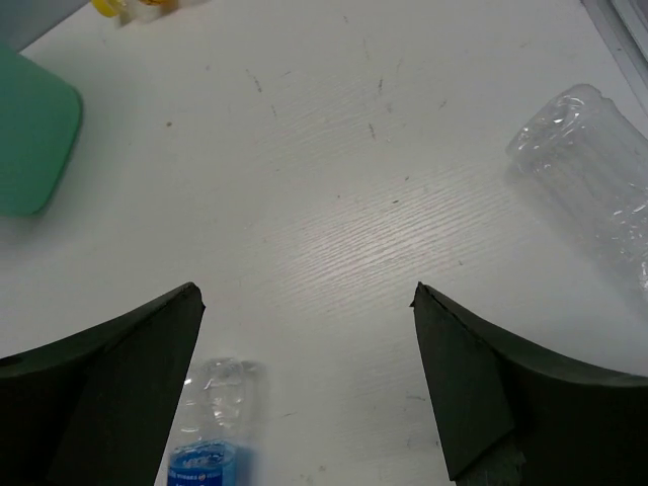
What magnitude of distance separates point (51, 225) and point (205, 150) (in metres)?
0.229

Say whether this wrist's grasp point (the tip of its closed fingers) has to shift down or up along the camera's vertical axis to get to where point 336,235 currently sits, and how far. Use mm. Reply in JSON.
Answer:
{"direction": "up", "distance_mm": 29}

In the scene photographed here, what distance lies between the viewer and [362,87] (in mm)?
361

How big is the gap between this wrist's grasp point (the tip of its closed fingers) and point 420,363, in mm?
203

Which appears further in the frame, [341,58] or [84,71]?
[84,71]

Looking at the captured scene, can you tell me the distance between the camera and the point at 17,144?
41.7 cm

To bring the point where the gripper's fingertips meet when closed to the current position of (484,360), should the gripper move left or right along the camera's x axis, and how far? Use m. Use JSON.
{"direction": "right", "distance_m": 0.041}

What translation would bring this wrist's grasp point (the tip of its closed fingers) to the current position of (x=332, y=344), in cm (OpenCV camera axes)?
(1.3, 6.6, 19.4)

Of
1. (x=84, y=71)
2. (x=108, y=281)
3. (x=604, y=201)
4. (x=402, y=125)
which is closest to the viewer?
(x=604, y=201)

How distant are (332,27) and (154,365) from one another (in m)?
0.368

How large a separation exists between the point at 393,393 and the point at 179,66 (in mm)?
404

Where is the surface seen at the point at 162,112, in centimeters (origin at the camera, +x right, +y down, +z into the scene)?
(-18.0, -15.1, 43.8)

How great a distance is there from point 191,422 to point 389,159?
12.21 inches

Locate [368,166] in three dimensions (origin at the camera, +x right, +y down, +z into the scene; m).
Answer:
(0.039, -0.073, 0.351)

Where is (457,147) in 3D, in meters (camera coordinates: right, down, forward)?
(0.110, -0.084, 0.327)

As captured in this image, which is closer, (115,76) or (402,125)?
(402,125)

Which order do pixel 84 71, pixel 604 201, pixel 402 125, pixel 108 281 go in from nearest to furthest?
pixel 604 201 < pixel 402 125 < pixel 108 281 < pixel 84 71

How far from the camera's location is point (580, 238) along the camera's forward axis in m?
0.289

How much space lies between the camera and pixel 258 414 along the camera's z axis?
14.15 inches

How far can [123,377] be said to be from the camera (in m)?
0.092

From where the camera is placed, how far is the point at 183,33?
440 mm

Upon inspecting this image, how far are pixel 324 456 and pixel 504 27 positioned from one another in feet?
1.278

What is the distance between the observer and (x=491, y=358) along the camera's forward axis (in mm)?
81

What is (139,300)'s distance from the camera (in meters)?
0.419

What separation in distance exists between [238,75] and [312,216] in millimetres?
175

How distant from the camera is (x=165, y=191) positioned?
0.423 m

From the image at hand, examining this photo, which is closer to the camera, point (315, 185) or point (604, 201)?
point (604, 201)
